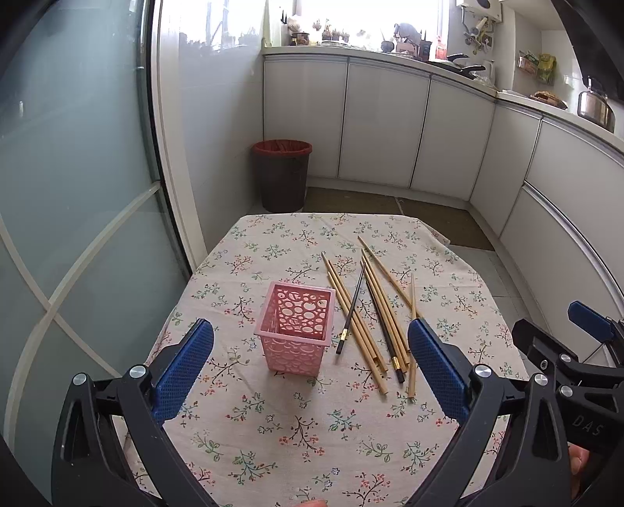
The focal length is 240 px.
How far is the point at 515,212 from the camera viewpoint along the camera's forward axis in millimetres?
775

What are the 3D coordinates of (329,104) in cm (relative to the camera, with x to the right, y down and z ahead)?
(8.2, -72.2, 98.8)

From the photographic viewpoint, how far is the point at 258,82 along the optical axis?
0.893m

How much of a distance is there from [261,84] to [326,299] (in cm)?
111.3

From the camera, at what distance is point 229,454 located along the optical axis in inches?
7.85

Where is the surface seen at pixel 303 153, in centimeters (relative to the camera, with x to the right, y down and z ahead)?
(-3.6, -41.9, 92.4)

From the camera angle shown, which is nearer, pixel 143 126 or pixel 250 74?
pixel 143 126

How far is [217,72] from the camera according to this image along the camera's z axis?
545mm

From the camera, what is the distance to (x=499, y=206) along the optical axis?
35.59 inches

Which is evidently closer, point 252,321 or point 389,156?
point 252,321

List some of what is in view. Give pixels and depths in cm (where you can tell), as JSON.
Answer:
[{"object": "pink perforated utensil basket", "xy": [297, 327], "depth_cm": 33.2}, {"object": "glass door", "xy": [70, 175]}, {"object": "red liner", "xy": [282, 147]}, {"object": "floral tablecloth", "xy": [304, 436], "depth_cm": 22.9}]

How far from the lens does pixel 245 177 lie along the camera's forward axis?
0.996 metres

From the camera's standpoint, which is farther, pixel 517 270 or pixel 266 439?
pixel 517 270

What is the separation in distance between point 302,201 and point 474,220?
39.83 inches

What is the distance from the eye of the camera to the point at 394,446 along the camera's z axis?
0.215m

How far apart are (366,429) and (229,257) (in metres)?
0.394

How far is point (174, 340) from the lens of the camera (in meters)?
0.308

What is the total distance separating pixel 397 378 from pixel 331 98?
1.140 metres
